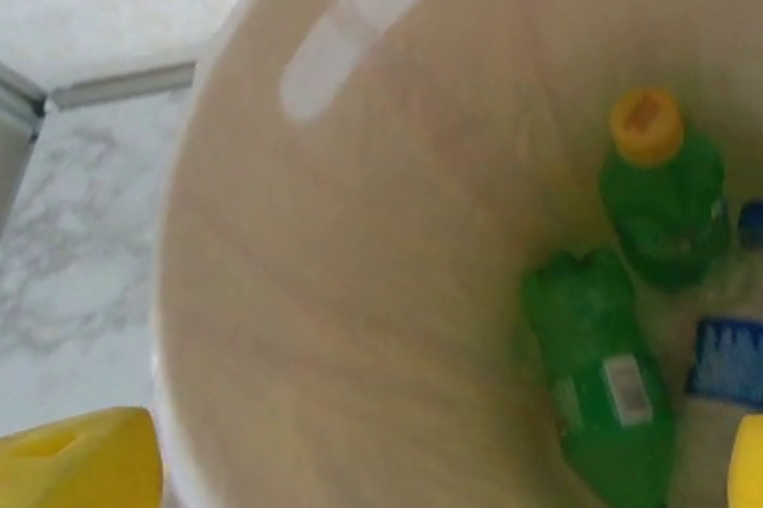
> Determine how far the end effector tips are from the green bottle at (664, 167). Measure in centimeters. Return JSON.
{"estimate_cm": 29}
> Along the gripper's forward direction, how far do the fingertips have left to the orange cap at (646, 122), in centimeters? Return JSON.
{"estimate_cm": 25}
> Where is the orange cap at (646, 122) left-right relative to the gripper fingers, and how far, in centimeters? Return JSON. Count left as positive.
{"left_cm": -9}
